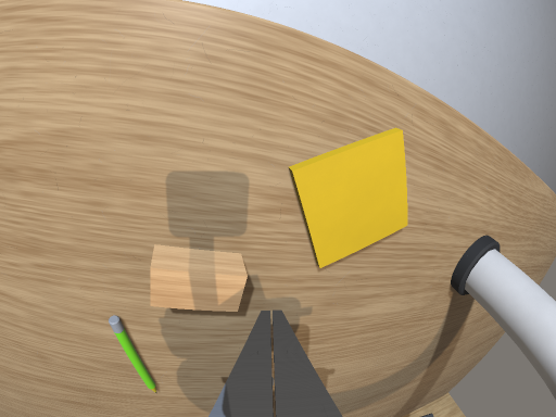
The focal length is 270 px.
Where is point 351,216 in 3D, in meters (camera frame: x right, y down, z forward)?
(0.054, 0.006, 0.195)

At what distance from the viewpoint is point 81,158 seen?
0.131 m

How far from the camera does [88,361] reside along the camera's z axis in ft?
0.669

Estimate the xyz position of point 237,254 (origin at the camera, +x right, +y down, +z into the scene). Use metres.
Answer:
(-0.029, 0.033, 0.190)

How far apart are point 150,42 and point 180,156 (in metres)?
0.069

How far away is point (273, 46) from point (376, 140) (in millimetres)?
91

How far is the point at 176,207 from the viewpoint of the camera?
0.164 meters

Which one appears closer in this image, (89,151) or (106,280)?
(89,151)

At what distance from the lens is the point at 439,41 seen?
97.8cm

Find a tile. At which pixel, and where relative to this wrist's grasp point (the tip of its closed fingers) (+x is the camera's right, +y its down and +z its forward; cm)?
(353, 194), offset (5.6, -6.5, 5.8)

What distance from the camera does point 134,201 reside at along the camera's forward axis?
0.153m

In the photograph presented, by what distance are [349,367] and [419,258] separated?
0.637 ft

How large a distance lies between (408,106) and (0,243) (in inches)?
12.99

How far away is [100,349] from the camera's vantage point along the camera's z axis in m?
0.200

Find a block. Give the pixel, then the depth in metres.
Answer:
(197, 279), 0.161 metres

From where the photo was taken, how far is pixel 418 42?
961mm

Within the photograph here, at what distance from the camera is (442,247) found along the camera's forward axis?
0.868 ft

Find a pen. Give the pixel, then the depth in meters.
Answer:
(130,351), 0.198 meters

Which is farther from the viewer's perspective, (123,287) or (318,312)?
(318,312)
